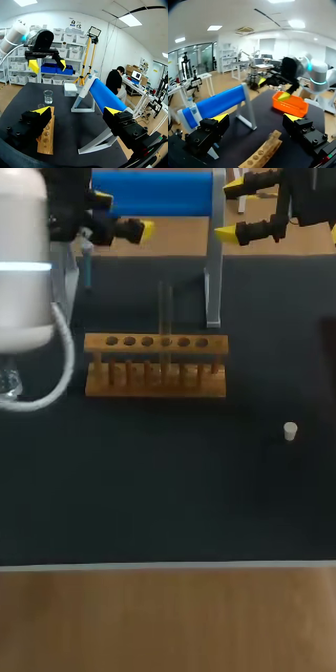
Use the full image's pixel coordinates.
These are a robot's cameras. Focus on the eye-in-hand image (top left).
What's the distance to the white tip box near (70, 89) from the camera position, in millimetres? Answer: Approx. 611 mm
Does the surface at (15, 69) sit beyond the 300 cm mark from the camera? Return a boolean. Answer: False
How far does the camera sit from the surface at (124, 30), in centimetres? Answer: Approx. 212.2 cm
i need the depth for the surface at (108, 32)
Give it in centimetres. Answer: Approx. 212.9 cm
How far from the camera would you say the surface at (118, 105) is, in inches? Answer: Approx. 6.8 in
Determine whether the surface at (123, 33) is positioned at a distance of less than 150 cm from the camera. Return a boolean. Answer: False
